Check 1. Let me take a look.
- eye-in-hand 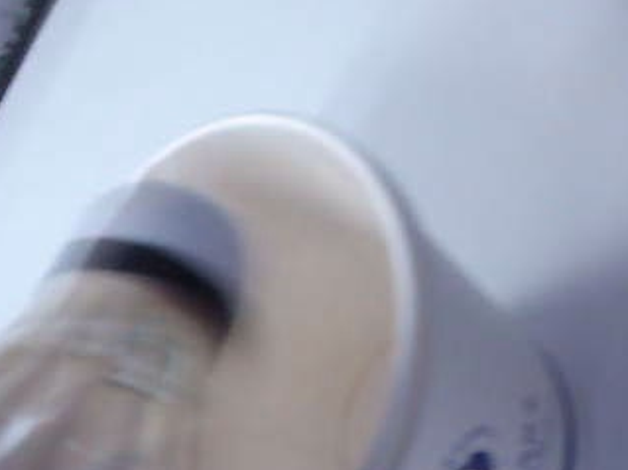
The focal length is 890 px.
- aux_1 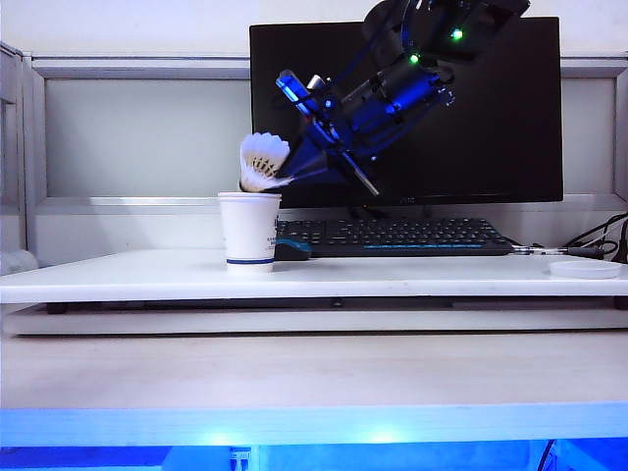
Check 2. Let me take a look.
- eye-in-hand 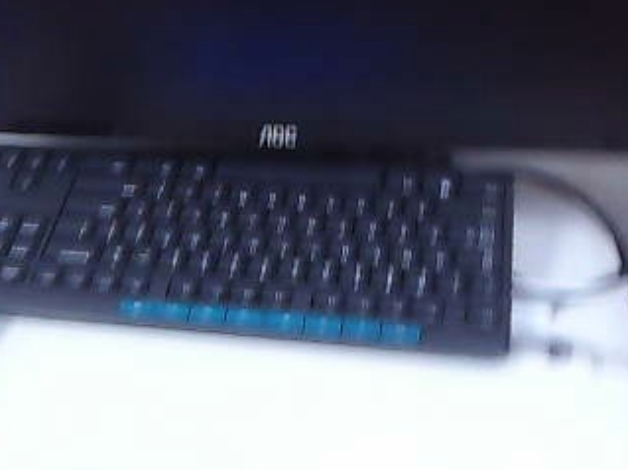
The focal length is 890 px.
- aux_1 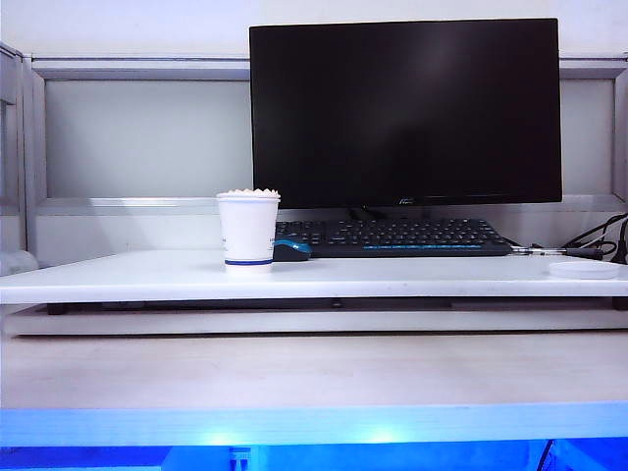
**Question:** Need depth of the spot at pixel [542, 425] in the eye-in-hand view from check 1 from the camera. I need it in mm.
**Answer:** Estimated at 163 mm.

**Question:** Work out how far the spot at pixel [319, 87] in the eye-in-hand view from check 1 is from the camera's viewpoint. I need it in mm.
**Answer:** The camera is 276 mm from the spot at pixel [319, 87] in the eye-in-hand view from check 1.

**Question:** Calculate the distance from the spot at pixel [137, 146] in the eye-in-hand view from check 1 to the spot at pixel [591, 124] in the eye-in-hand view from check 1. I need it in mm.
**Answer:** Looks like 163 mm.

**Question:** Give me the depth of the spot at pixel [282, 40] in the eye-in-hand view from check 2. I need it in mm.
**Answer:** Roughly 526 mm from the viewpoint.

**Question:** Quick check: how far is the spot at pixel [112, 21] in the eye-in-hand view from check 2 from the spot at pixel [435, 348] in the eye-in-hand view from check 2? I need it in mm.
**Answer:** Looks like 273 mm.

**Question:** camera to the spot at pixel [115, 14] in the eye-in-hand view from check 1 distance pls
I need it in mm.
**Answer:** 354 mm from the camera.

